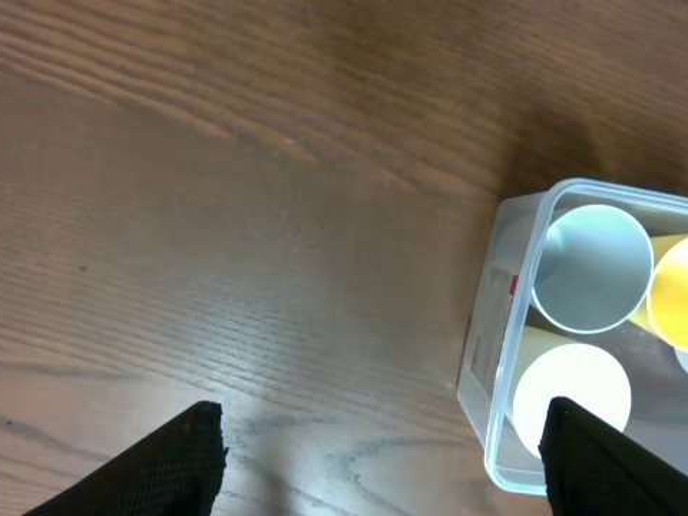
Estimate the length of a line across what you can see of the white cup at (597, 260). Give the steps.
Physical size ≈ 7.6 cm
Opposite edges: (578, 332), (613, 206)
Apparent size = √((613 - 578)² + (332 - 206)²) = 131 px
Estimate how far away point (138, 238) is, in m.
0.32
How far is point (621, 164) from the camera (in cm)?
36.0
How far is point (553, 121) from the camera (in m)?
0.35
